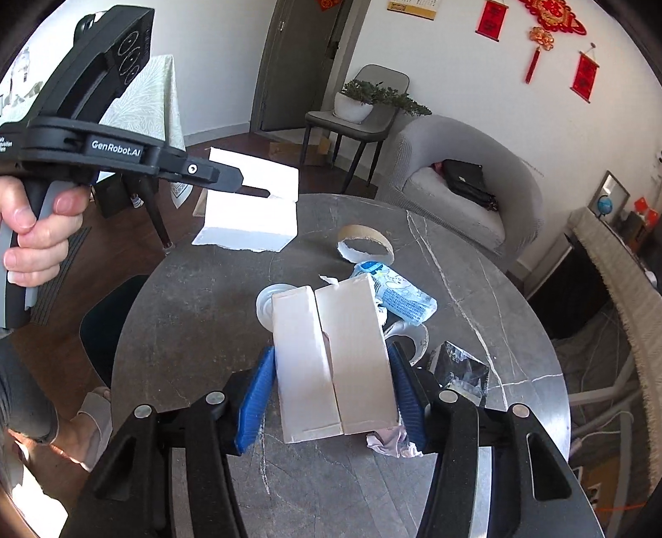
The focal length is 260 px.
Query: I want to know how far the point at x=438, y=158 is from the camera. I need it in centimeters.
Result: 121.7
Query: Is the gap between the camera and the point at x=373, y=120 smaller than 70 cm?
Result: No
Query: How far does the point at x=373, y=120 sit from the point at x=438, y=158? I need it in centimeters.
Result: 46.6
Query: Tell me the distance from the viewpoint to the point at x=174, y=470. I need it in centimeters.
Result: 9.5
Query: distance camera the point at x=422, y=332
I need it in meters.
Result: 0.196
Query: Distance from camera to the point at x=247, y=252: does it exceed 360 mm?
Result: No
